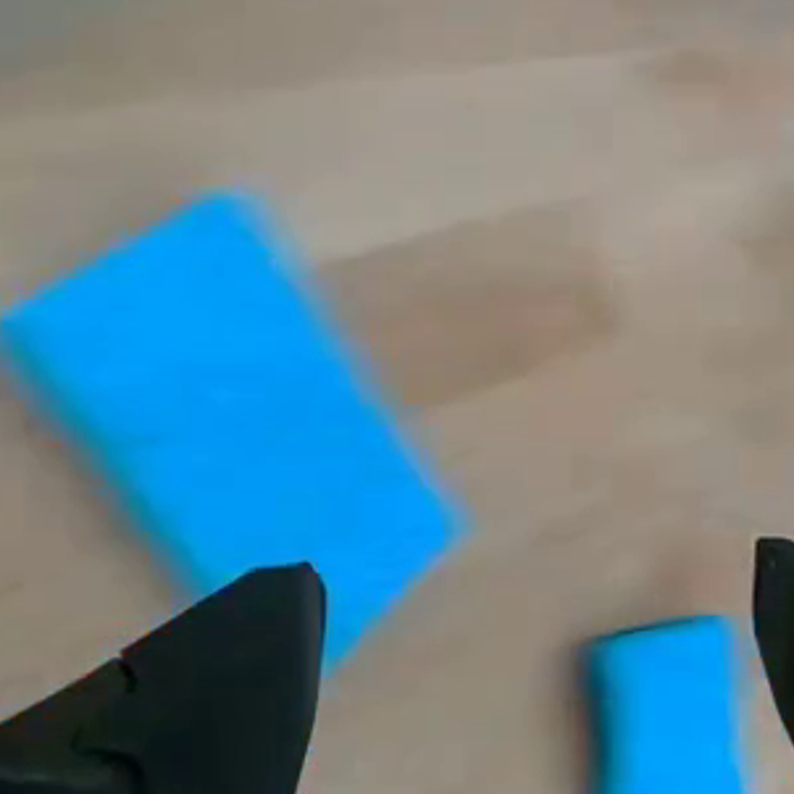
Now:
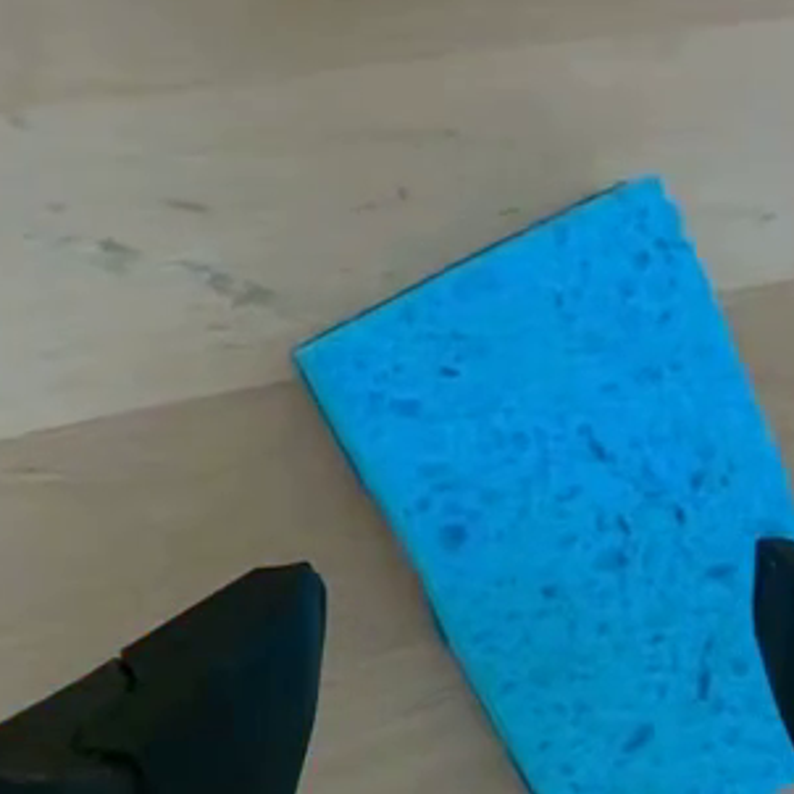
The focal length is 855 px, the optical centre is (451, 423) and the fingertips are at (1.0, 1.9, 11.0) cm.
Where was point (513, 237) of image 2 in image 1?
[141, 234]
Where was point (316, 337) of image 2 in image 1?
[5, 313]
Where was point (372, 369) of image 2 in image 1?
[64, 329]
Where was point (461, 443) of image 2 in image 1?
[142, 380]
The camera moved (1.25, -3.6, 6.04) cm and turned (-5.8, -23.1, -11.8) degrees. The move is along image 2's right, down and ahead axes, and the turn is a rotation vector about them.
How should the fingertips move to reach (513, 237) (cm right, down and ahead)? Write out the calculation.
Match in image 1: (141, 234)
Lens distortion: small
Without the rotation = (141, 234) rotated by (5.8, 23.1, 11.8) degrees = (545, 129)
Disparity in y = 129 - 237 = -108 px
Pixels from centre = 129 - 423 = -294 px
Depth = (focal length * move down - pixels from centre * move ahead) / disparity = (855 * (-3.6) - (-294) * 6.04) / (-108) = (-3078 - (-1775.76)) / (-108) = -1302.24 / (-108) = 12.1 cm
Right of the camera = (x - centre x) * depth / focal length = (513 - 451) * 12.1 / 855 = 0.9 cm
Down from the camera = (y - centre y) * depth / focal length = (237 - 423) * 12.1 / 855 = -2.6 cm
Offset = (right, down, depth) - fingertips = (0.9, -2.6, 12.1) - (1.0, 1.9, 11.0) = (-0.1, -4.5, 1.1) cm
Would closing now pinch that exact spot? no
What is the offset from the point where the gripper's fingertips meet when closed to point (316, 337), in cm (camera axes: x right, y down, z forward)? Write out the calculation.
Match in image 1: (5, 313)
Lens distortion: small
Without the rotation = (5, 313) rotated by (5.8, 23.1, 11.8) degrees = (414, 192)
Disparity in y = 192 - 337 = -145 px
Pixels from centre = 192 - 423 = -231 px
Depth = (focal length * move down - pixels from centre * move ahead) / disparity = (855 * (-3.6) - (-231) * 6.04) / (-145) = (-3078 - (-1395.24)) / (-145) = -1682.76 / (-145) = 11.6 cm
Right of the camera = (x - centre x) * depth / focal length = (316 - 451) * 11.6 / 855 = -1.8 cm
Down from the camera = (y - centre y) * depth / focal length = (337 - 423) * 11.6 / 855 = -1.2 cm
Offset = (right, down, depth) - fingertips = (-1.8, -1.2, 11.6) - (1.0, 1.9, 11.0) = (-2.8, -3.1, 0.6) cm
Would closing now pinch that exact spot? no
